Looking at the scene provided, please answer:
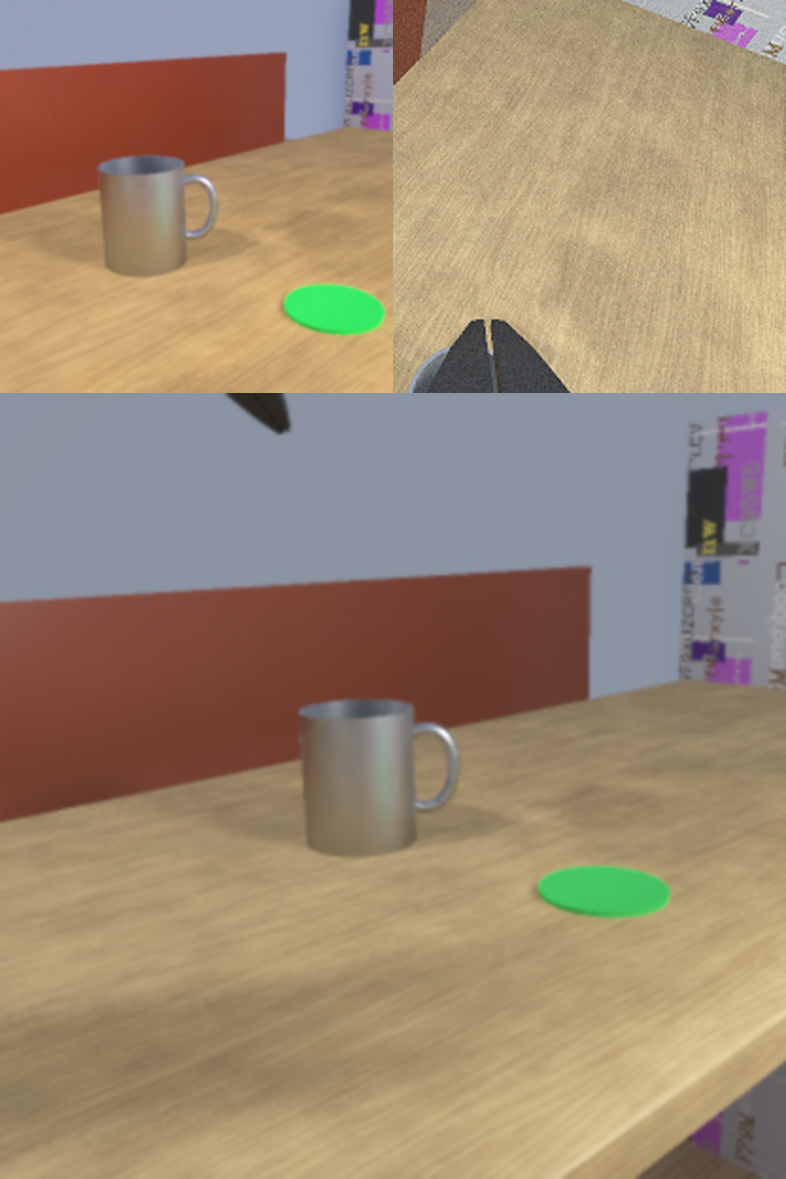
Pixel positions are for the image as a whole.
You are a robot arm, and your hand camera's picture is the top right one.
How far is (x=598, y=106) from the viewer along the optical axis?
0.785 metres

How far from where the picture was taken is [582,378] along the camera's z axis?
1.607 ft

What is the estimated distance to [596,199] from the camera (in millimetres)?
654

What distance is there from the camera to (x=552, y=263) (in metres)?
0.562

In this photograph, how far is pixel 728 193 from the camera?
76.0 cm

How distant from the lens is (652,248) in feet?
2.089

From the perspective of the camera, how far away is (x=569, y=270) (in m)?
0.565
